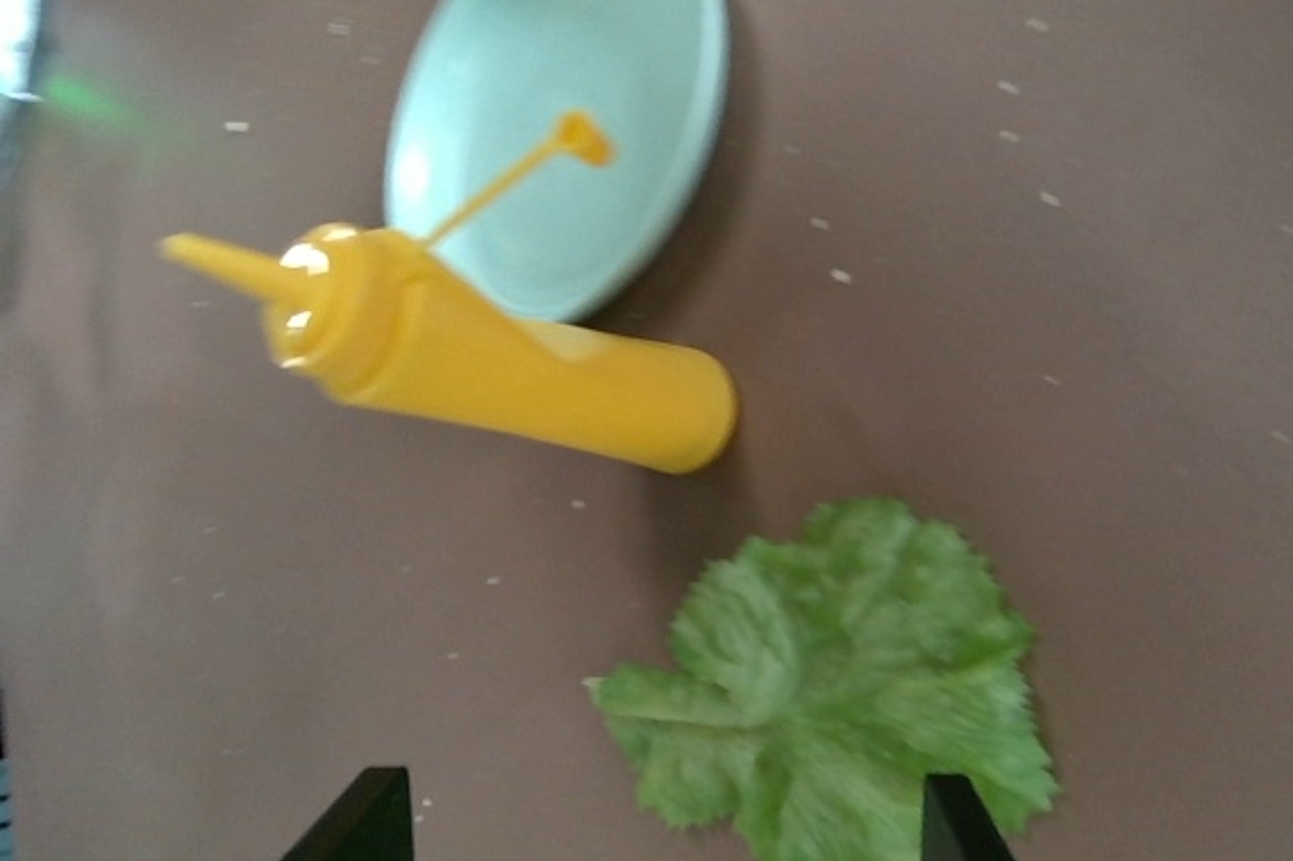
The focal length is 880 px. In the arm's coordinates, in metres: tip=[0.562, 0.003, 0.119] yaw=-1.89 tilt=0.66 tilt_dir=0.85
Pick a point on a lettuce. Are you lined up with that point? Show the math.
Lettuce: pixel (846, 655)
Where the gripper would land if it went straight down: (918, 716)
Error right in the image ≈ -0.023 m
Error up in the image ≈ 0.017 m
Image right, in the arm's axes = (cos(yaw), sin(yaw)) = (cos(-1.89), sin(-1.89)) = (-0.314, -0.949)
Image up, in the arm's axes = (-sin(yaw), cos(yaw)) = (0.949, -0.314)
Move = error right * image right + error up * image up = -0.023 * (-0.314, -0.949) + 0.017 * (0.949, -0.314) = (0.023, 0.016) m
Goal = tip + move = (0.562, 0.003) + (0.023, 0.016) = (0.585, 0.019) m
Distance to move = sqrt(0.023^2 + 0.016^2) = 0.028 m
Lined up (within 0.02 m)? 0.028 >= 0.02, so no
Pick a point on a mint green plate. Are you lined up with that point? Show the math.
Mint green plate: pixel (598, 19)
Where the gripper would land if it went straight down: (918, 716)
Error right in the image ≈ -0.142 m
Error up in the image ≈ 0.284 m
Image right, in the arm's axes = (cos(yaw), sin(yaw)) = (cos(-1.89), sin(-1.89)) = (-0.314, -0.949)
Image up, in the arm's axes = (-sin(yaw), cos(yaw)) = (0.949, -0.314)
Move = error right * image right + error up * image up = -0.142 * (-0.314, -0.949) + 0.284 * (0.949, -0.314) = (0.314, 0.046) m
Goal = tip + move = (0.562, 0.003) + (0.314, 0.046) = (0.876, 0.049) m
Distance to move = sqrt(0.314^2 + 0.046^2) = 0.317 m
Lined up (within 0.02 m)? 0.317 >= 0.02, so no
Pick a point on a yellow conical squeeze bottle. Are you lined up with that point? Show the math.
Yellow conical squeeze bottle: pixel (366, 314)
Where the gripper would land if it went straight down: (918, 716)
Error right in the image ≈ -0.074 m
Error up in the image ≈ 0.101 m
Image right, in the arm's axes = (cos(yaw), sin(yaw)) = (cos(-1.89), sin(-1.89)) = (-0.314, -0.949)
Image up, in the arm's axes = (-sin(yaw), cos(yaw)) = (0.949, -0.314)
Move = error right * image right + error up * image up = -0.074 * (-0.314, -0.949) + 0.101 * (0.949, -0.314) = (0.119, 0.039) m
Goal = tip + move = (0.562, 0.003) + (0.119, 0.039) = (0.681, 0.042) m
Distance to move = sqrt(0.119^2 + 0.039^2) = 0.125 m
Lined up (within 0.02 m)? 0.125 >= 0.02, so no
